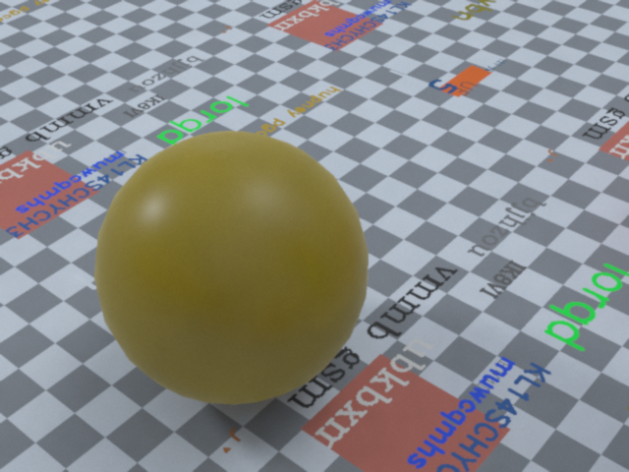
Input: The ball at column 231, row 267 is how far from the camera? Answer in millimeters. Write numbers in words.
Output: Two hundred six millimetres
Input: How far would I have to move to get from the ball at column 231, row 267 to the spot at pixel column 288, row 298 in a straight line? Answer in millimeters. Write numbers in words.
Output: Fifteen millimetres
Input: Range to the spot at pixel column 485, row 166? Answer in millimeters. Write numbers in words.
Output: Three hundred thirty-nine millimetres
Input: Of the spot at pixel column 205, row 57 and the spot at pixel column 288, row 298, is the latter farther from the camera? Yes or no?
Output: No
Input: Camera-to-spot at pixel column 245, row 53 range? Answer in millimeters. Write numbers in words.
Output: Four hundred thirteen millimetres
